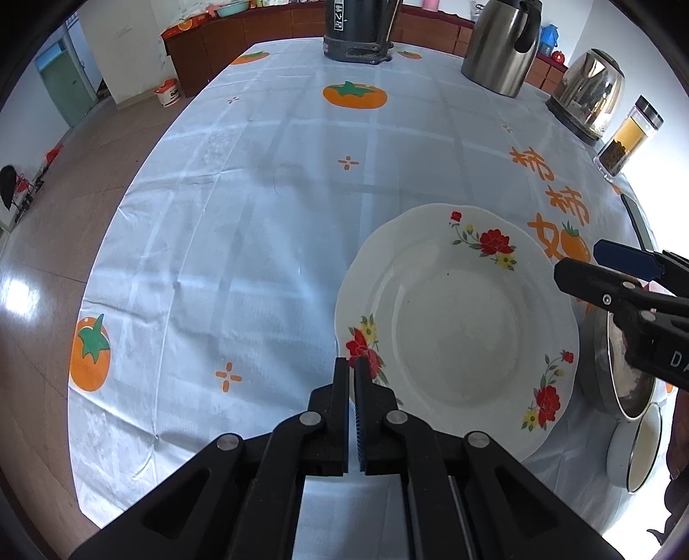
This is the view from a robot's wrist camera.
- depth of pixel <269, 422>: 161 mm.
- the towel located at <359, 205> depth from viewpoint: No towel in view.
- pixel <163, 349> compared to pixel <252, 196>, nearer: Pixel <163, 349>.
